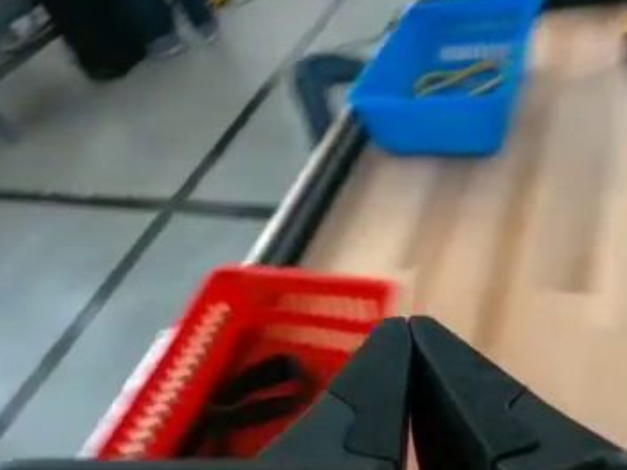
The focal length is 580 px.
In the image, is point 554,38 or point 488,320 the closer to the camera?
point 488,320

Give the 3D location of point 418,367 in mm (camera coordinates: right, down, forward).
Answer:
(16, 20, 85)

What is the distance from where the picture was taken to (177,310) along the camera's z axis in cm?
172.5

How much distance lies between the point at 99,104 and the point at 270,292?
3.074 metres

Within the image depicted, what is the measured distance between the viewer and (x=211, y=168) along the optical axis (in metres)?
2.255

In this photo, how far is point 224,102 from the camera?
2.641m

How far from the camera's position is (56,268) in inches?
83.31

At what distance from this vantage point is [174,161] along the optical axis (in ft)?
7.850

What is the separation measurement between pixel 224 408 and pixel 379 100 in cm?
22.7

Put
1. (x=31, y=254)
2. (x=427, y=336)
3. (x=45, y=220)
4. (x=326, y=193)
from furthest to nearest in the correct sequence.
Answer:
(x=45, y=220), (x=31, y=254), (x=326, y=193), (x=427, y=336)

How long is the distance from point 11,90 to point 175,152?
6.063 feet

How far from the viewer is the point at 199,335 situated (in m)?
0.314

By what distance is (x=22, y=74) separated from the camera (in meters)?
3.822

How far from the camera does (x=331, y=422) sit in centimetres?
6.5

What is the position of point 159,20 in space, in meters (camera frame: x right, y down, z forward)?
(-0.863, -1.216, 3.373)

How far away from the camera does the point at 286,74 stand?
2619 millimetres

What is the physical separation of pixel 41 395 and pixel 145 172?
1031mm

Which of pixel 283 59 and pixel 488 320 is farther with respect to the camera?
pixel 283 59

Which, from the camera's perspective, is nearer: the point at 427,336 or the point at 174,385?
the point at 427,336

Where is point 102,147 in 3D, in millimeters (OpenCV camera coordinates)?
(-949, -396, 2712)

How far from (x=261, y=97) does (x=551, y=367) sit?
2.382m

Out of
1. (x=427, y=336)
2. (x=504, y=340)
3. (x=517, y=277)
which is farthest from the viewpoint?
(x=517, y=277)

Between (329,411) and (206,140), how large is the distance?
244.6 centimetres
